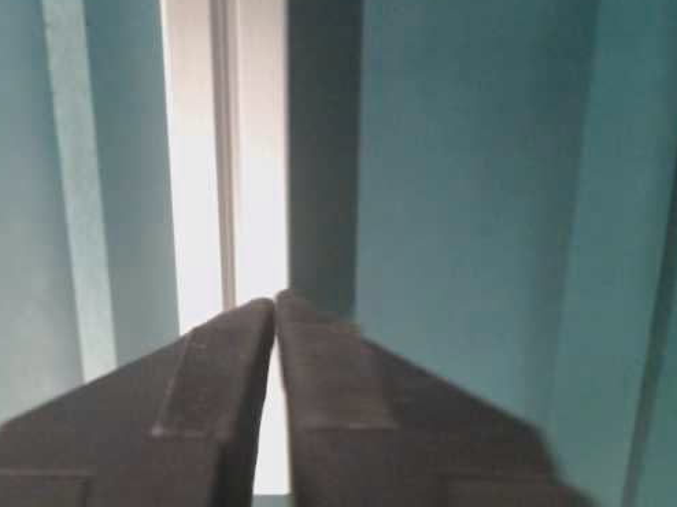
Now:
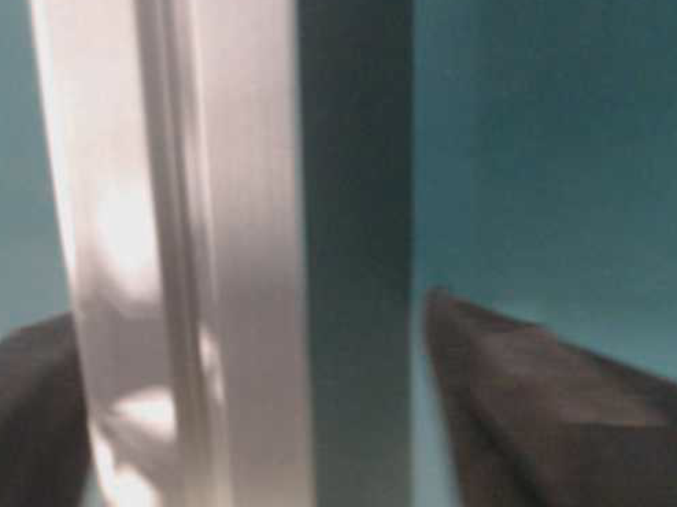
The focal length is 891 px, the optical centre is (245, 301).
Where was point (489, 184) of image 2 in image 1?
[408, 100]
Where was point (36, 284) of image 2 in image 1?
[127, 148]
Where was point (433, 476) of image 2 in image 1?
[367, 288]
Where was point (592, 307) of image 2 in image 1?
[469, 182]
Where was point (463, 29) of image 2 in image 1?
[395, 4]
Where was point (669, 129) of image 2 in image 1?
[517, 72]
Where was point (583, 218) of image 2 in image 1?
[464, 124]
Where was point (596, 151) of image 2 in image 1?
[473, 83]
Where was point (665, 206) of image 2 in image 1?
[515, 119]
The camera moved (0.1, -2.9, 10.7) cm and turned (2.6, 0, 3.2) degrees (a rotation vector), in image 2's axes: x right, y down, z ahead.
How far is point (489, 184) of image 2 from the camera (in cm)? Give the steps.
Match in image 1: (408, 100)
Lens distortion: small
Without the rotation = (408, 100) rotated by (-2.6, 0, -3.2) degrees = (396, 133)
Disparity in x = 396 − 489 = -93 px
Pixels from centre = 396 − 245 = 151 px
Depth = (focal length × move right − pixels from centre × move ahead) / disparity = (891 × 0.1 − 151 × 10.7) / (-93) = (89.1 − 1615.7) / (-93) = -1526.6 / (-93) = 16.4 cm
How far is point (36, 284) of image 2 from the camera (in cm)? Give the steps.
Match in image 1: (127, 148)
Lens distortion: small
Without the rotation = (127, 148) rotated by (-2.6, 0, -3.2) degrees = (121, 196)
Disparity in y = 196 − 284 = -88 px
Pixels from centre = 196 − 301 = -105 px
Depth = (focal length × move down − pixels from centre × move ahead) / disparity = (891 × (-2.9) − (-105) × 10.7) / (-88) = (-2583.9 − (-1123.5)) / (-88) = -1460.4 / (-88) = 16.6 cm
